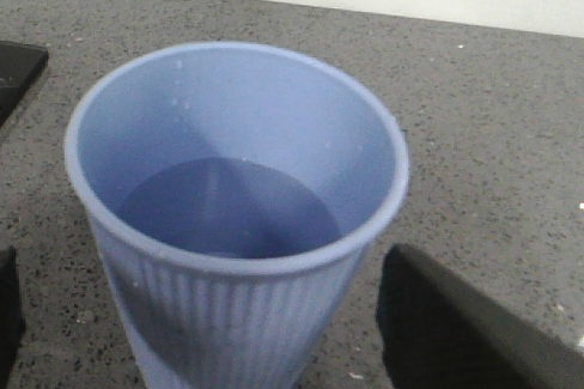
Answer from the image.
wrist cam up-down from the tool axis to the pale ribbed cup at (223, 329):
down 2.0cm
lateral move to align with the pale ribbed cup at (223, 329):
right 0.4cm
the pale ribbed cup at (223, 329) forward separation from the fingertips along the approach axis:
1.3cm
